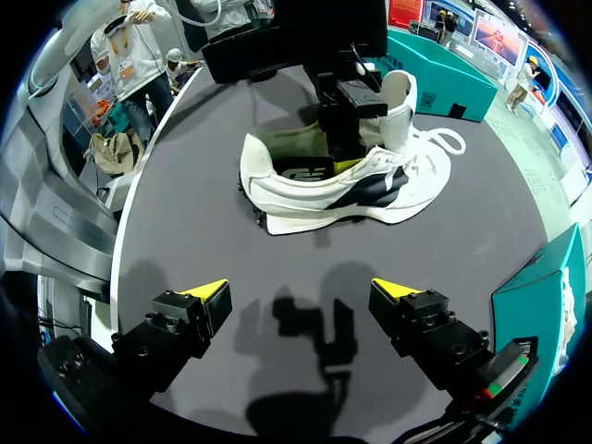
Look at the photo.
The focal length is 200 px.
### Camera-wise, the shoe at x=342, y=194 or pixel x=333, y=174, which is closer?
the shoe at x=342, y=194

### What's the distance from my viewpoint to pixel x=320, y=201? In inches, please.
7.4 inches

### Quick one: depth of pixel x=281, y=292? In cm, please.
21.2 centimeters

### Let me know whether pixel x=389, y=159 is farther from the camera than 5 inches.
yes

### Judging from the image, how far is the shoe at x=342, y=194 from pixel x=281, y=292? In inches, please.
5.1 inches

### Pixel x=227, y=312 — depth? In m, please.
0.099 meters

